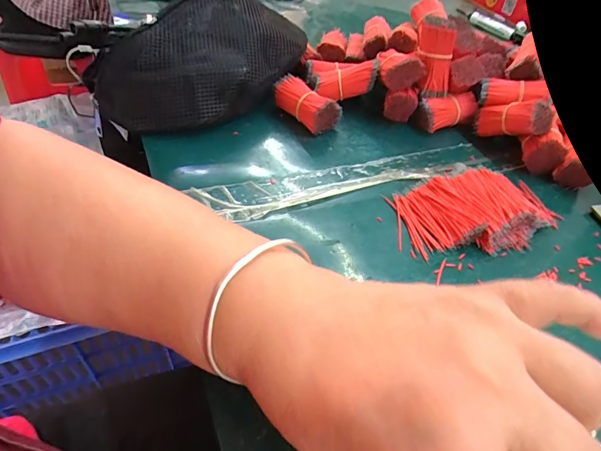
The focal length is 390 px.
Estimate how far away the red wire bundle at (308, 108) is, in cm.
41.1
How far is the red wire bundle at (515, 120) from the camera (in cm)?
39.6
